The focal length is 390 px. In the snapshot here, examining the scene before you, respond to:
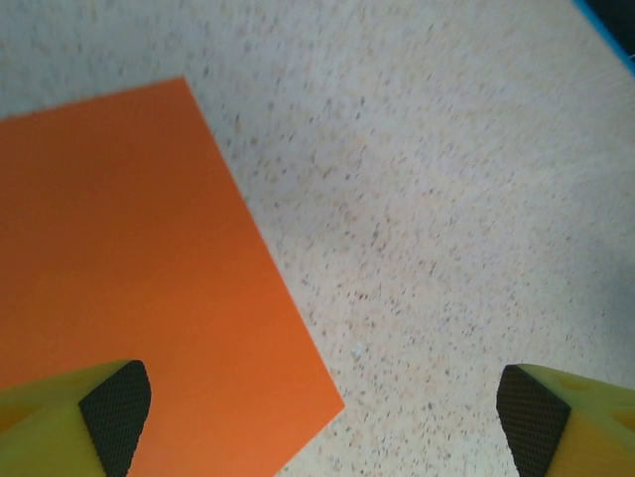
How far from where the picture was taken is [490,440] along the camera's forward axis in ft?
0.926

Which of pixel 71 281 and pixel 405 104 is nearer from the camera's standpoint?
pixel 71 281

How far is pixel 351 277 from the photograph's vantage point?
0.225m

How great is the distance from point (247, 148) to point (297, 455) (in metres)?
0.158

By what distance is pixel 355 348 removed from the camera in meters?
0.222

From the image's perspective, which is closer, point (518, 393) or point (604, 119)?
point (518, 393)

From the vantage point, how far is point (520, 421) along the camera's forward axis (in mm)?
83

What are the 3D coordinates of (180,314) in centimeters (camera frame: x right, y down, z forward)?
(-6.1, 3.4, 17.0)

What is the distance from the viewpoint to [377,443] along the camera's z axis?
224mm

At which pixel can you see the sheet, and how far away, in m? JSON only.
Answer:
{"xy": [129, 278], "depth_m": 0.160}

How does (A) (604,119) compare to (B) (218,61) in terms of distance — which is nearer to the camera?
(B) (218,61)

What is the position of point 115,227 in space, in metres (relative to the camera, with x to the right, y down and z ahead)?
(-0.084, -0.004, 0.159)

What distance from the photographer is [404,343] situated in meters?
0.243

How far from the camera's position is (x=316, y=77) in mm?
225

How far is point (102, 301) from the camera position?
154mm

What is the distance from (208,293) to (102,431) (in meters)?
0.105

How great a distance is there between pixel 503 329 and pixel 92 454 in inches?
11.90

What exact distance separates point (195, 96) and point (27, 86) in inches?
2.58
